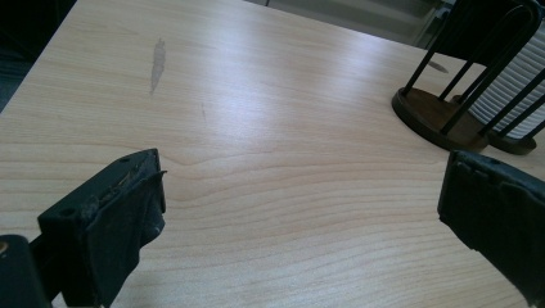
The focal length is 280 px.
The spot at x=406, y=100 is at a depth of 0.306 meters.
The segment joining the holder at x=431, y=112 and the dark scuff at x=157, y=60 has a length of 0.281 meters.
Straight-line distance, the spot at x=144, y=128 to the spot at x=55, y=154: 0.047 meters.
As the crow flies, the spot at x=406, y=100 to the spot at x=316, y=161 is 0.170 meters.
